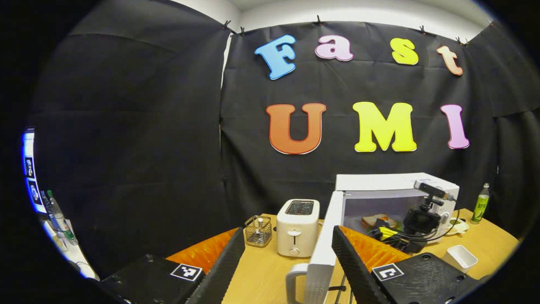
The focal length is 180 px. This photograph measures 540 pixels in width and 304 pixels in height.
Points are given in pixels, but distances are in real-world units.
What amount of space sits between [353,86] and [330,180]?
570mm

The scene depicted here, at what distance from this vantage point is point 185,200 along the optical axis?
75.8 cm

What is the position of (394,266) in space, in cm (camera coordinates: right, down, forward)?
(6.3, 7.0, 5.6)

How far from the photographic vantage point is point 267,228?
0.56 metres

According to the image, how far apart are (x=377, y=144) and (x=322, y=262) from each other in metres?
0.78

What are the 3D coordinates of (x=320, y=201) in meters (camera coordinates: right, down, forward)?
(0.245, 0.284, 0.824)

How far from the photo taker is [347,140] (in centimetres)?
79.9

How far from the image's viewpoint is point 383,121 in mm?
740

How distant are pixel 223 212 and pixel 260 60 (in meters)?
1.03

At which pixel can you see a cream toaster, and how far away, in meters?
(297,227), 0.437 meters

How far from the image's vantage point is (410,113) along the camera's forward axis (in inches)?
26.83

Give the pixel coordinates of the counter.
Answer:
(261, 295)

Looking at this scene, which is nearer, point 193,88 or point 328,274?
point 328,274

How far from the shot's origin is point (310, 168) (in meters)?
0.85

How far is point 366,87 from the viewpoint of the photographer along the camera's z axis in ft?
2.52

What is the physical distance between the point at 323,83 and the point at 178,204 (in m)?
1.00

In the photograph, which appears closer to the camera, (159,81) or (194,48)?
(159,81)

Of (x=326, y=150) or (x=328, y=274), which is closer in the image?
(x=328, y=274)

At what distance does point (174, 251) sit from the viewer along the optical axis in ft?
2.13

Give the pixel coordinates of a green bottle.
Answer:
(481, 203)

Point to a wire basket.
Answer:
(259, 230)
